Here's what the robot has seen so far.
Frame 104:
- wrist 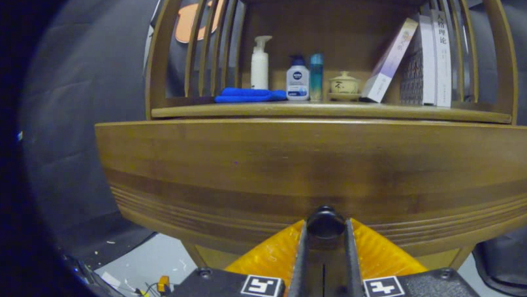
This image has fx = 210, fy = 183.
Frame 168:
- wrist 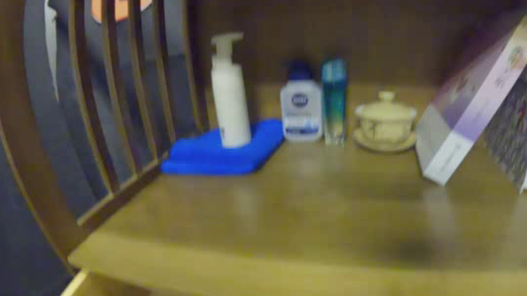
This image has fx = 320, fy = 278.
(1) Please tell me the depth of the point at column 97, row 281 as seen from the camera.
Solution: 10.6 in
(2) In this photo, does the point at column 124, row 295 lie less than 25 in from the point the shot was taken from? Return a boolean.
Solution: true
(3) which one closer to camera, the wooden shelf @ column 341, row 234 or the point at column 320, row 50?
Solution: the wooden shelf @ column 341, row 234
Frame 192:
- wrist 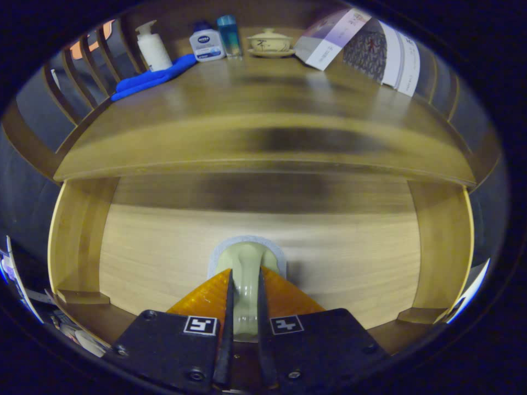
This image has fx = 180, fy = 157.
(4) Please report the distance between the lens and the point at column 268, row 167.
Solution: 4.0 in
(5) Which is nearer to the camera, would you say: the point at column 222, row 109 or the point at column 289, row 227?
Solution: the point at column 222, row 109
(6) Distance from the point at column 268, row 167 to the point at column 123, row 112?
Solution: 8.8 in
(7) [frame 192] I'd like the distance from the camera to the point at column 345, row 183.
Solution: 8.8 in
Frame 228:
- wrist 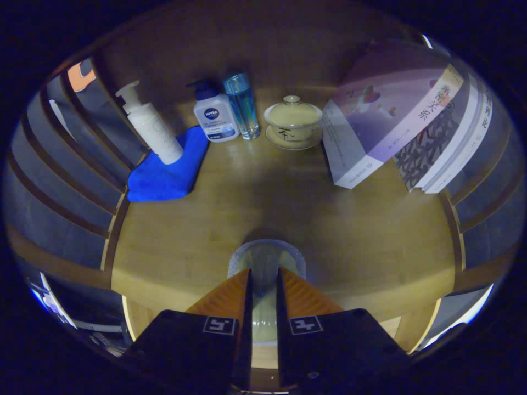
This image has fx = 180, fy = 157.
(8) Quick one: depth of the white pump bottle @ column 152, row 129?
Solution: 7.8 in
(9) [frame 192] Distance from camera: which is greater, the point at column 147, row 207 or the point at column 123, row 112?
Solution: the point at column 147, row 207
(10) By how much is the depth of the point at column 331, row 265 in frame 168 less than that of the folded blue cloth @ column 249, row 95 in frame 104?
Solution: 9.4 in
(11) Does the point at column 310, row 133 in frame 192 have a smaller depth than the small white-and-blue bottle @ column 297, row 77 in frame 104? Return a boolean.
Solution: true
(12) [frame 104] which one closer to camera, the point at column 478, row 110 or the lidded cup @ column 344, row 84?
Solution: the point at column 478, row 110
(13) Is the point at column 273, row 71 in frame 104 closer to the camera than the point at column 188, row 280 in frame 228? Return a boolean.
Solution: false
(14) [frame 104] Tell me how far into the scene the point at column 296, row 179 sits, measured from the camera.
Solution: 6.3 in
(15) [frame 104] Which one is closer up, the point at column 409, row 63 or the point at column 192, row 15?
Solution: the point at column 409, row 63
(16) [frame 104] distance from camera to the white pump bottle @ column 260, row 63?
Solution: 19.2 in
